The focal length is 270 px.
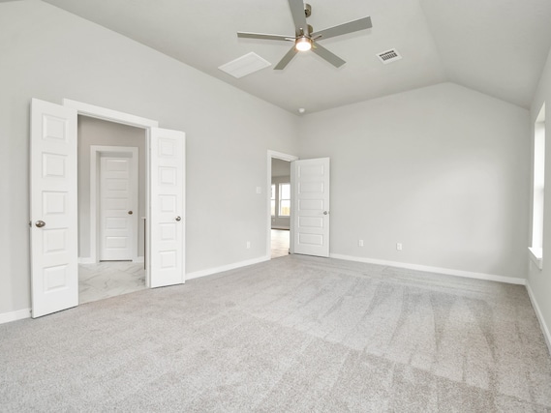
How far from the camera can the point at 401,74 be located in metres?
3.93

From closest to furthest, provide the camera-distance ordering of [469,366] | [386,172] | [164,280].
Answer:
[469,366], [164,280], [386,172]

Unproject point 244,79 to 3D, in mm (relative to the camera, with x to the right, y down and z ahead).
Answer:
(-486, -2032, 4325)

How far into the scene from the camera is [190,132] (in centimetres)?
402

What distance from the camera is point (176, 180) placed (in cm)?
371

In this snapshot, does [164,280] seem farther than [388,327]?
Yes

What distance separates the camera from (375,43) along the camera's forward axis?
311cm

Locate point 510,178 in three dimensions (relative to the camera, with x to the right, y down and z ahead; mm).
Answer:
(3376, -403, 3688)

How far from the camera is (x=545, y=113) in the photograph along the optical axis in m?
2.50

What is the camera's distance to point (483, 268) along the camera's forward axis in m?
3.90

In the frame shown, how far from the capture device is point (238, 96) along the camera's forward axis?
469cm

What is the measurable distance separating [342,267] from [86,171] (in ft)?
16.3

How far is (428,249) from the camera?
172 inches

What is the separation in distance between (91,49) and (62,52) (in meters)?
0.29

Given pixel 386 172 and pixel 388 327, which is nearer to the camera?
pixel 388 327

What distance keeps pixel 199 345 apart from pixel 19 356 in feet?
4.14

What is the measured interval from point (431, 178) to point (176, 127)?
406 cm

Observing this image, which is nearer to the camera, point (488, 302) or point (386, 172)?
point (488, 302)

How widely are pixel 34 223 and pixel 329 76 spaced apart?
4028mm

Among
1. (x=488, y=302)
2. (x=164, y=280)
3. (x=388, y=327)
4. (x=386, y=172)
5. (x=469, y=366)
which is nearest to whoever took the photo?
(x=469, y=366)

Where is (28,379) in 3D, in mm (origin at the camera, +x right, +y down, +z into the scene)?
(-1558, 1098, 1775)

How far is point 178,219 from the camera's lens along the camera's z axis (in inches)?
147

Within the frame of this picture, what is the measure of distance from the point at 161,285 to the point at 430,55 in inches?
182
